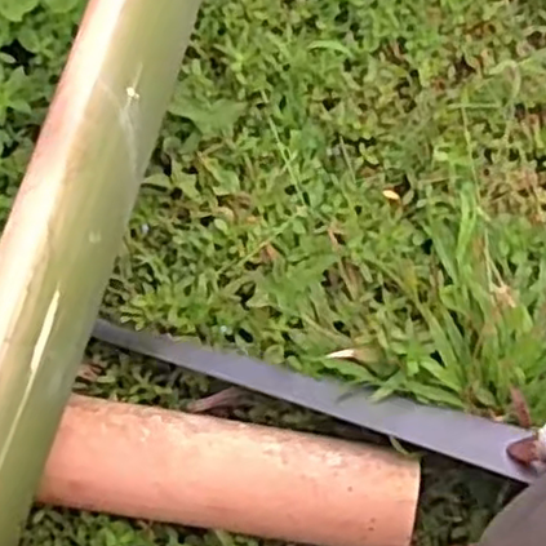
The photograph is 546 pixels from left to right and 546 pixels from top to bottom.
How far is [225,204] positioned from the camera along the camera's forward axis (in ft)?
2.37

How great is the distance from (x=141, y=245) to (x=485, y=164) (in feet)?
0.95

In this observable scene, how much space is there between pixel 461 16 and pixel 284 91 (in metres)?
0.17

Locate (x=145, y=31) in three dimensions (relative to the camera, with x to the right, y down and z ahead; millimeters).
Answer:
(-89, -168, 620)

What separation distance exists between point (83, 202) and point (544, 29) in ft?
1.46

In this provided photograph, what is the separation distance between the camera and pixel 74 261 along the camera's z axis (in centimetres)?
57.1

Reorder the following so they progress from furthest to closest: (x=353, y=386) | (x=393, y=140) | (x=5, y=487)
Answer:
(x=393, y=140) → (x=353, y=386) → (x=5, y=487)

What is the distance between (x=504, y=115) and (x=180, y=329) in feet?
1.06

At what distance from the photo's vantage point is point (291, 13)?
771 millimetres

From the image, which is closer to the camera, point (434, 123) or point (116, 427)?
point (116, 427)

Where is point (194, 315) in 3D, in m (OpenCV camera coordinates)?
(-0.062, 0.034, 0.683)

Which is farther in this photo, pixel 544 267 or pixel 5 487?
pixel 544 267

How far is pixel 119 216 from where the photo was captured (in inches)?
23.65

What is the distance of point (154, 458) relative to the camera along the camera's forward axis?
598mm

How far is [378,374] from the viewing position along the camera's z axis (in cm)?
65.2

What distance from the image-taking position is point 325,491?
58.2 centimetres

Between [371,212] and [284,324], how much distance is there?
121 mm

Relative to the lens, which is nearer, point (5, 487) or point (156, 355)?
point (5, 487)

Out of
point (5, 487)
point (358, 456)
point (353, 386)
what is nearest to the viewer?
point (5, 487)

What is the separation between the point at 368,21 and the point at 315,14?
0.156ft

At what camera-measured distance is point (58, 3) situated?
74.2 cm

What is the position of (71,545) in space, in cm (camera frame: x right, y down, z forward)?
(-14.9, 20.2, 63.6)

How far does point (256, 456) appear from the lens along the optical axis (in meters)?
0.59
